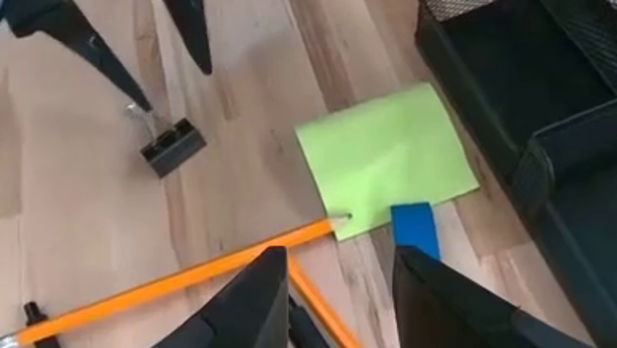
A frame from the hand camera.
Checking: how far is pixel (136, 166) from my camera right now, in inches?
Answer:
11.5 in
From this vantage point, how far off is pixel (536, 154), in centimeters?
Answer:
21.0 cm
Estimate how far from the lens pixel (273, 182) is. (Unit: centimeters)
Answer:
27.6 cm
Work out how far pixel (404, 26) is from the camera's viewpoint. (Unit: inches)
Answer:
12.3 in
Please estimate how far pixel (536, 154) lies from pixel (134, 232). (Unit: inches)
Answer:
7.8 in
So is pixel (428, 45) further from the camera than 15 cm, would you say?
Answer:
yes
